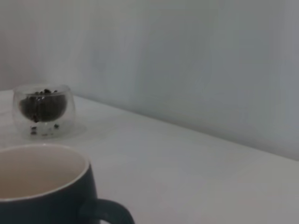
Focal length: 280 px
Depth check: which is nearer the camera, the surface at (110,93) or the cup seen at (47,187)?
The cup seen at (47,187).
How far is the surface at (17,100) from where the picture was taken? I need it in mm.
449 millimeters.
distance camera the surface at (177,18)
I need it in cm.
50.7 centimeters.
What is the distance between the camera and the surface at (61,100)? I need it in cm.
45.9 centimeters.
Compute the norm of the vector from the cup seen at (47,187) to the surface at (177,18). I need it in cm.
38.8 centimeters.
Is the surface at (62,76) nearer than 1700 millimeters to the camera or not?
Yes.
